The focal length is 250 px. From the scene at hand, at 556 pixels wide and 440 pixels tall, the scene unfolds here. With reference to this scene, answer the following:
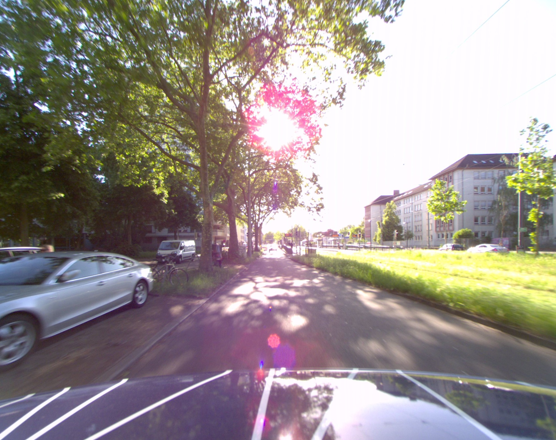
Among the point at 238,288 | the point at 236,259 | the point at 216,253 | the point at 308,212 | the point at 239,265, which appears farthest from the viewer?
the point at 308,212

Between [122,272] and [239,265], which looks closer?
[122,272]

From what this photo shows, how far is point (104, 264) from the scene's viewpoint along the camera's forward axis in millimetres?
4712

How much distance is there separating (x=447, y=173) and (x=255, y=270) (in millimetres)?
60015

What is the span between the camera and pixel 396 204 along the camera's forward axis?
262 ft

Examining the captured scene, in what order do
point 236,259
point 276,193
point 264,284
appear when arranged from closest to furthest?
point 264,284 < point 236,259 < point 276,193

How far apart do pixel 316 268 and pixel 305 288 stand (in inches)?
254

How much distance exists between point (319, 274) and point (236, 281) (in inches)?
168

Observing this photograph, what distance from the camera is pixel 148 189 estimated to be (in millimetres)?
25237

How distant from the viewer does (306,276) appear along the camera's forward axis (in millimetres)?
11924

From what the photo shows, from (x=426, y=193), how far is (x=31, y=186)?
84506 mm

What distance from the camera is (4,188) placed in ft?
44.6

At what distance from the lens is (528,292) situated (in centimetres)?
726

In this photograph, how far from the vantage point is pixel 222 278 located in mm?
10292

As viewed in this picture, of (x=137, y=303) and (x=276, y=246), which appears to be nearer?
(x=137, y=303)

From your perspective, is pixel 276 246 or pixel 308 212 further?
pixel 276 246

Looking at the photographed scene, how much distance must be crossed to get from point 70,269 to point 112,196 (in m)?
24.5

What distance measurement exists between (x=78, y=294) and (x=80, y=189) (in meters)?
18.6

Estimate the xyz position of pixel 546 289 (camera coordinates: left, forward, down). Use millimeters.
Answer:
(-7698, 7022, 2017)

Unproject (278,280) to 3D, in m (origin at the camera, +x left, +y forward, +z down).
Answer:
(-0.02, 11.17, 2.81)

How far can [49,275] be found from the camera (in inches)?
152

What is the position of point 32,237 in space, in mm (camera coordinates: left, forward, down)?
(18269, 17881, 1336)

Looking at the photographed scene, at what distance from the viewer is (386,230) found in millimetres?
78328
